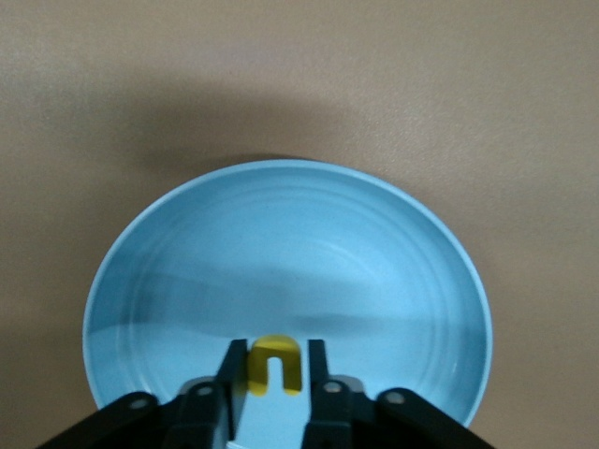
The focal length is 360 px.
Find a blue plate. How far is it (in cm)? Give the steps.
Pixel: (304, 250)
Edge pixels: (95, 277), (485, 297)
Size in pixels = sqrt((485 - 95)^2 + (297 - 277)^2) = 391 px
Real size ≈ 17.8 cm
Distance = focal length * real size / size in pixels = 360 * 17.8 / 391 = 16.4 cm
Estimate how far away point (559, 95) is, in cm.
17.1
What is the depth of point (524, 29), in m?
0.16
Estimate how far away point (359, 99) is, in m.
0.17
